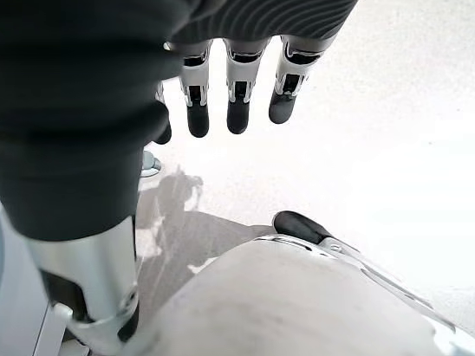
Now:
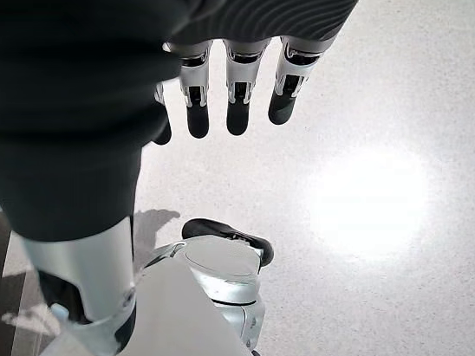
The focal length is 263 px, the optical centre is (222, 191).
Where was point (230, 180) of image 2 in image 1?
[333, 182]
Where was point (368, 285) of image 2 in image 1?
[459, 322]
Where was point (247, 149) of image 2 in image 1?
[359, 155]
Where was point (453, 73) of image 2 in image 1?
out of view
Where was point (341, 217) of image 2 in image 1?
[449, 248]
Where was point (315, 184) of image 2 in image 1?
[429, 207]
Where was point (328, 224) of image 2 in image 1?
[432, 252]
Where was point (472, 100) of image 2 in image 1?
out of view
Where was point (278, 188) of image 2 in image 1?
[384, 202]
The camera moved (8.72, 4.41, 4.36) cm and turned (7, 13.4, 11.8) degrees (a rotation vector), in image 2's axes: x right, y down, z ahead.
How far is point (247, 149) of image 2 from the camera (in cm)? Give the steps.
Same point in image 1: (359, 155)
Lens distortion: small
Without the rotation = (359, 155) rotated by (-7, -13.4, -11.8) degrees = (281, 170)
Parallax in x = 281 − 247 = 34 px
Pixels from centre = 281 − 222 = 59 px
Depth = (focal length × move right − pixels from centre × move ahead) / parallax = (263 × 8.72 − 59 × 4.36) / 34 = (2293.36 − 257.24) / 34 = 2036.12 / 34 = 59.9 cm
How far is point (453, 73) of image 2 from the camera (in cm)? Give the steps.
Same point in image 1: out of view, so can't triangulate
Estimated depth ≈ 52.6 cm
